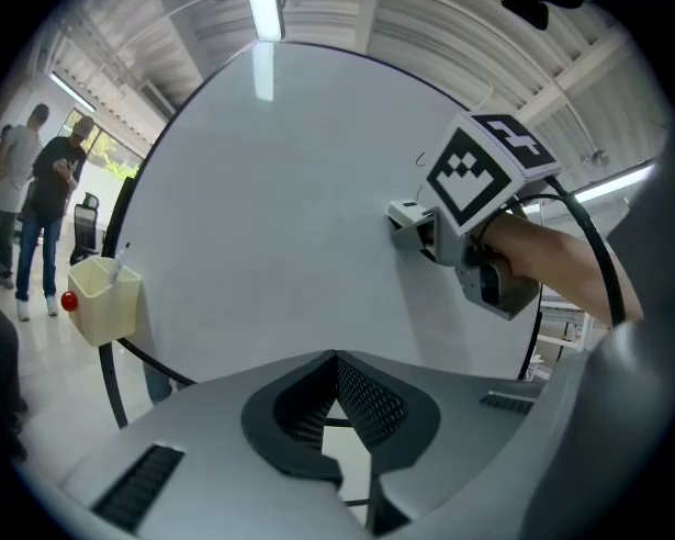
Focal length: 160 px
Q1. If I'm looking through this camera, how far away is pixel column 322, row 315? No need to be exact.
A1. 9 in

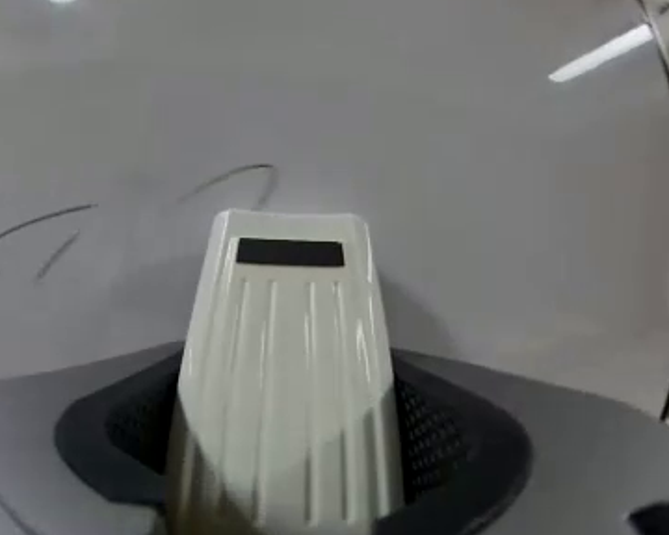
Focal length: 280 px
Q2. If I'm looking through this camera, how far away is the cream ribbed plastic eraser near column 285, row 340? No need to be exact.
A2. 3 in

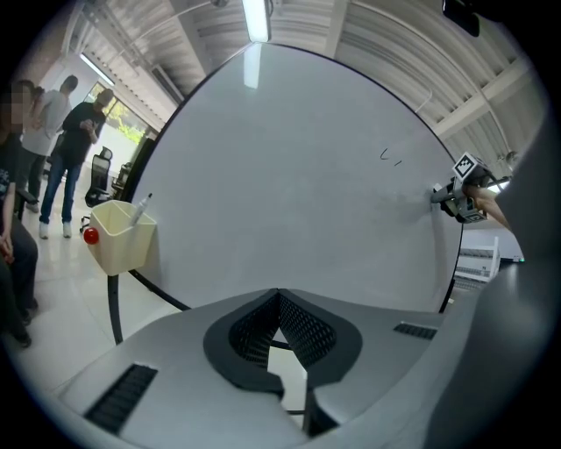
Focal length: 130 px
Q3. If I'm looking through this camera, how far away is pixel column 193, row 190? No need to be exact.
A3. 9 in

